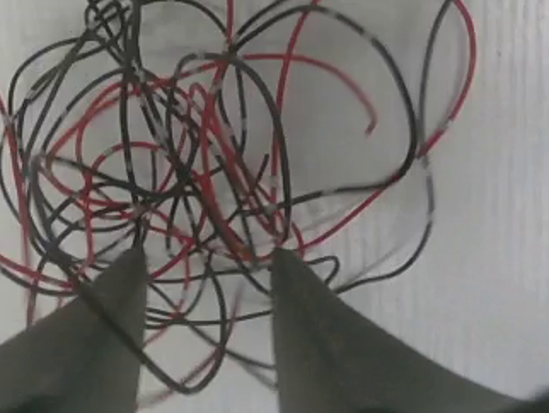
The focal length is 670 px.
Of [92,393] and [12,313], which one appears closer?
[92,393]

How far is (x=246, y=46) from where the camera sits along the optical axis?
196 millimetres

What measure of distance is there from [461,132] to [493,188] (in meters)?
0.019

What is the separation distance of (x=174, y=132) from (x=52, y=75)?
0.152 feet

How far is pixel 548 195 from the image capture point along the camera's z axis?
196 millimetres

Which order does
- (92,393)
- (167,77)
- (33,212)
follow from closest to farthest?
(92,393)
(167,77)
(33,212)

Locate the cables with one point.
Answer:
(157, 149)

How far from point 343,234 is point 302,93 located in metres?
0.046

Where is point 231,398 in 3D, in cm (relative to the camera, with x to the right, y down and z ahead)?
(-1.5, 6.7, 23.7)

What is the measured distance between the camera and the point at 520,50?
0.609 feet

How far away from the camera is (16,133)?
216mm

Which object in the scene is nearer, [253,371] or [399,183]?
[399,183]

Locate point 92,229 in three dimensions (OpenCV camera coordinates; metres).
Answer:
(-0.060, 0.007, 0.218)

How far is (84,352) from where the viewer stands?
8.6 centimetres

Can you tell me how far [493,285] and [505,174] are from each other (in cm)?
3.5

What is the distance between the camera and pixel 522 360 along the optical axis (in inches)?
8.43

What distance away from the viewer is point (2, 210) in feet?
0.746

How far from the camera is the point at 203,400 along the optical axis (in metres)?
0.239
